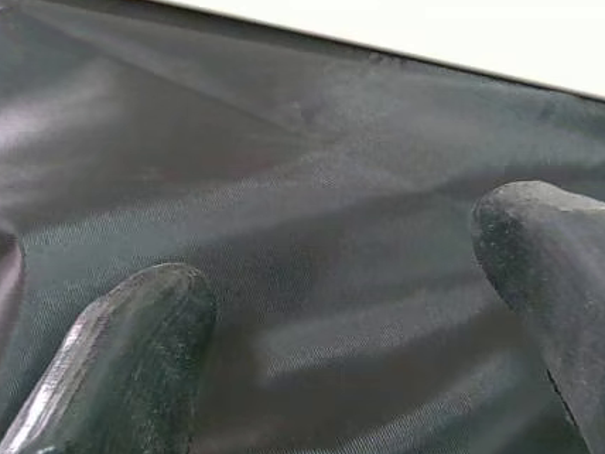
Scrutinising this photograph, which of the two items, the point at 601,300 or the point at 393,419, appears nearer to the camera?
the point at 601,300

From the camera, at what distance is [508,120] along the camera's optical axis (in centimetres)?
16.8

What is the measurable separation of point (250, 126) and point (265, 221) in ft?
0.117

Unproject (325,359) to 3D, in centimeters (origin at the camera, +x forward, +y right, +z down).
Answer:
(12.4, 0.5, 2.8)

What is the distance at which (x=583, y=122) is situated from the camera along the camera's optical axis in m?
0.167

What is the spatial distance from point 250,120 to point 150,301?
0.091m

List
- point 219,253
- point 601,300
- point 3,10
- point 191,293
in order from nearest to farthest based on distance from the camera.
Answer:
point 601,300 < point 191,293 < point 219,253 < point 3,10

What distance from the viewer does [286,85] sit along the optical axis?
0.575 feet

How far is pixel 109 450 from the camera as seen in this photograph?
0.210 ft

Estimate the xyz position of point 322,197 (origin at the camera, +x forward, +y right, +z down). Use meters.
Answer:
(0.147, 0.005, -0.008)

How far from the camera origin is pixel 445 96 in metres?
0.174

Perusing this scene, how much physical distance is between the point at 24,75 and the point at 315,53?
91mm

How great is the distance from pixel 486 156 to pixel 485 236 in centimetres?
6.8

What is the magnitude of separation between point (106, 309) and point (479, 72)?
0.142 metres

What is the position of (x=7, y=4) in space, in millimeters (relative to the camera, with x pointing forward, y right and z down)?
(192, -102, -77)

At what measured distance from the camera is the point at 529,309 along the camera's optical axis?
8.2 centimetres

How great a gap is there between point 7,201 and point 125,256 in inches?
1.36

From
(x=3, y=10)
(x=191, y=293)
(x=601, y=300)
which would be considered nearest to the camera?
(x=601, y=300)

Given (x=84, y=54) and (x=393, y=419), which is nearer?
(x=393, y=419)

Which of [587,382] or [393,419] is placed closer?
[587,382]

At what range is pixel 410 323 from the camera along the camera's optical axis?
0.424 feet

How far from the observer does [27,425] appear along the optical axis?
0.207 ft

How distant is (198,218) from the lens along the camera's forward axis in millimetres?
138
